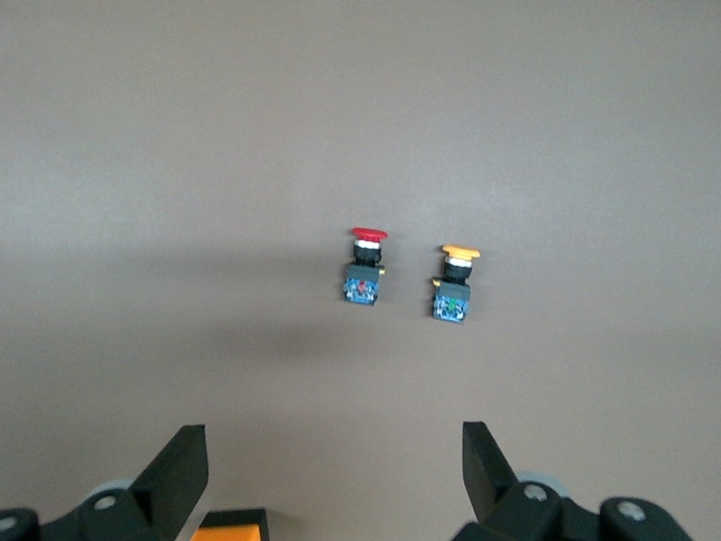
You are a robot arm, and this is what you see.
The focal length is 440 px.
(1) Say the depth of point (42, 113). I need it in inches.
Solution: 18.7
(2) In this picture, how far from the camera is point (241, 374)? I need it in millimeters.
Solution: 495
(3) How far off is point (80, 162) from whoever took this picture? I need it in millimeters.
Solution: 480
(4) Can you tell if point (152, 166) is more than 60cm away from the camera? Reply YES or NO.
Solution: NO.
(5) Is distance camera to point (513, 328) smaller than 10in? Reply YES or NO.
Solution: NO.
